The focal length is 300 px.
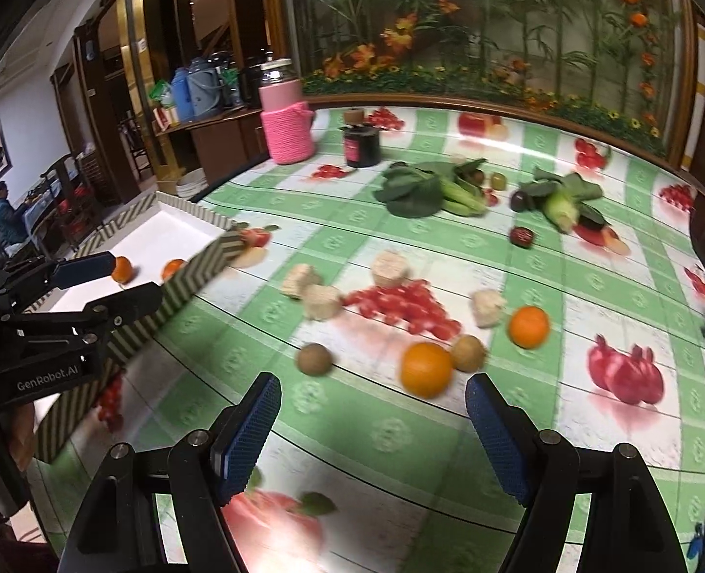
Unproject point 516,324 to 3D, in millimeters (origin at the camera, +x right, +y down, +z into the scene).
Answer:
(112, 25, 183)

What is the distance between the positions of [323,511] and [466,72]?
4.433ft

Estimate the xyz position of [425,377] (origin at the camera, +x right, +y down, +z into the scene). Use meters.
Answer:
(0.040, 0.050, 0.156)

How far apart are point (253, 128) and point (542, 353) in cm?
152.5

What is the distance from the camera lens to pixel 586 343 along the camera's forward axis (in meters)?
0.180

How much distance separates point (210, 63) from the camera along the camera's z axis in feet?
3.741

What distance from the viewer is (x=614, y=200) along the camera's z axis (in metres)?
0.331

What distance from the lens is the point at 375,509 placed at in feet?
0.416

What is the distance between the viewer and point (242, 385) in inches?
7.58

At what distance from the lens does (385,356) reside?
0.650 feet

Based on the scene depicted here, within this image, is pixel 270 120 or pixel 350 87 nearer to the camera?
pixel 270 120

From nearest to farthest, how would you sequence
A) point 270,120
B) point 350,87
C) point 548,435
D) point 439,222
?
point 548,435 → point 439,222 → point 270,120 → point 350,87

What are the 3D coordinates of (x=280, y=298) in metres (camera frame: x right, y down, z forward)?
(-0.061, 0.010, 0.249)

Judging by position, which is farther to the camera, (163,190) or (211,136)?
(163,190)

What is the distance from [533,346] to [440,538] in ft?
0.456

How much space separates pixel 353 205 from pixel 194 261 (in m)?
0.191

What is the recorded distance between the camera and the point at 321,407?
0.176 m

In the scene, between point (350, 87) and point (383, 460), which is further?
point (350, 87)

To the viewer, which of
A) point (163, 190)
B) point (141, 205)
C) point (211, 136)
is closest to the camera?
point (141, 205)

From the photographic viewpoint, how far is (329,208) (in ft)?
1.140

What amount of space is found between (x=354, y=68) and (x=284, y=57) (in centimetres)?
35.7

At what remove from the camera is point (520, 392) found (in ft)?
0.540

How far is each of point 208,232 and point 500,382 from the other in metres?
0.330
